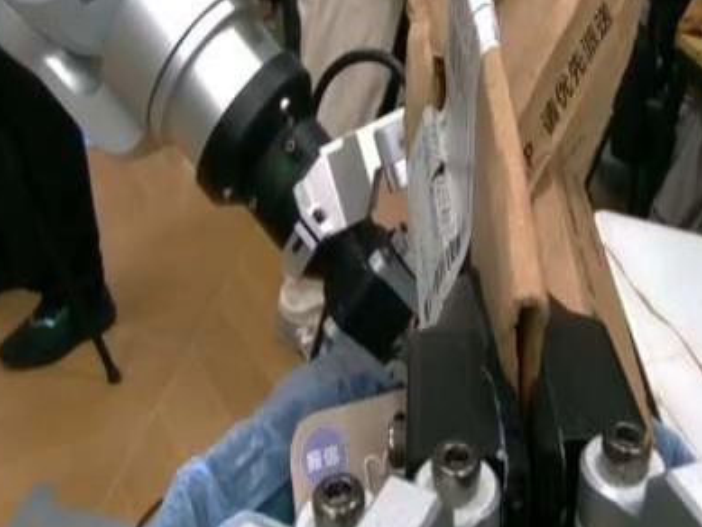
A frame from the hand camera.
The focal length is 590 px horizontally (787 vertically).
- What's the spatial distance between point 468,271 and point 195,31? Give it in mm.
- 203 millimetres
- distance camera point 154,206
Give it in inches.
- 86.9 inches
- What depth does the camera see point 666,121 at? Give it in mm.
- 2045 millimetres
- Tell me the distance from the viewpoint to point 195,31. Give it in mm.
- 291 millimetres
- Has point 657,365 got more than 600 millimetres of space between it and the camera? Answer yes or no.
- no
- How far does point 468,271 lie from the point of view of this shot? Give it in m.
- 0.134 metres
